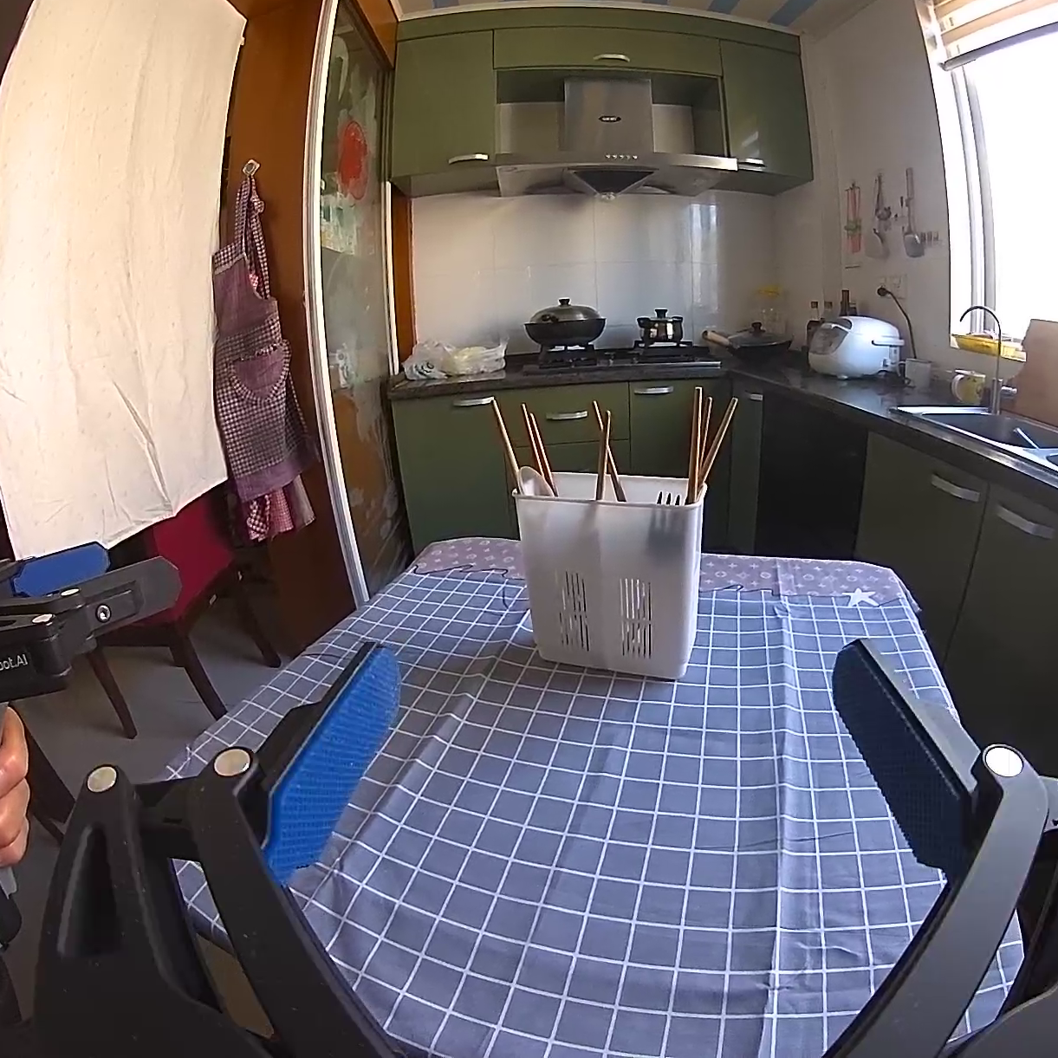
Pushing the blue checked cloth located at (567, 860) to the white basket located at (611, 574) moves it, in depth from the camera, farther
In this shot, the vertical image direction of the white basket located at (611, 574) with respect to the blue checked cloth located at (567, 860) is up.
